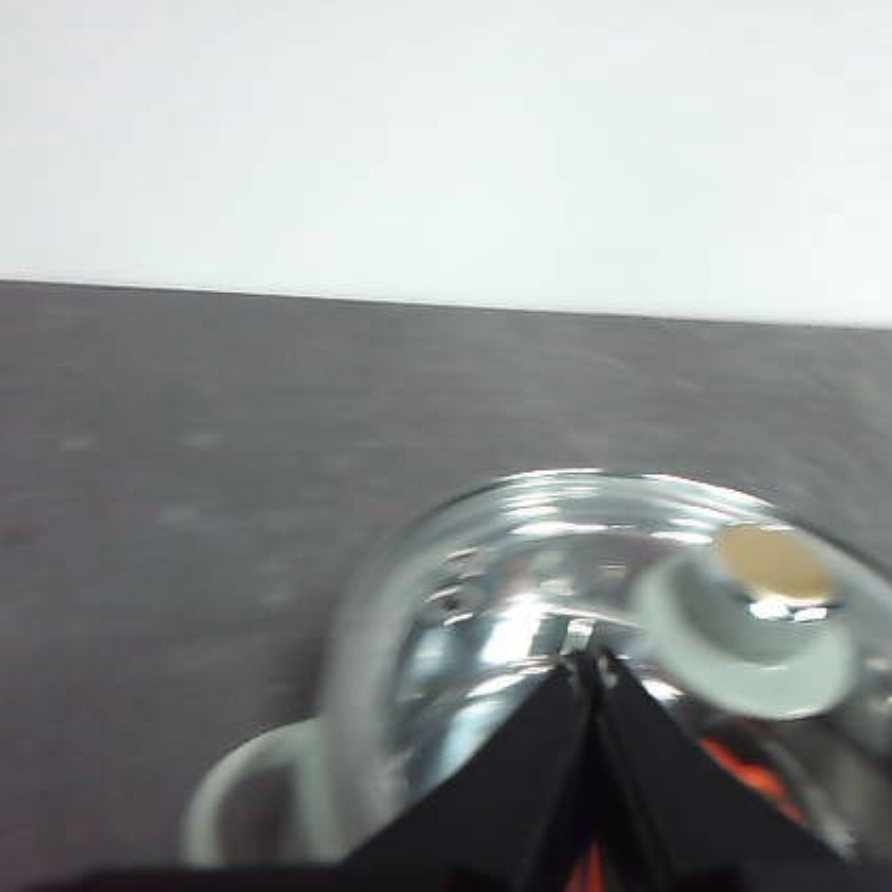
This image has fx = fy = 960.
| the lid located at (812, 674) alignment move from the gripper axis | right: 7 cm; down: 8 cm |
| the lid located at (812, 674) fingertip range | 17 cm |
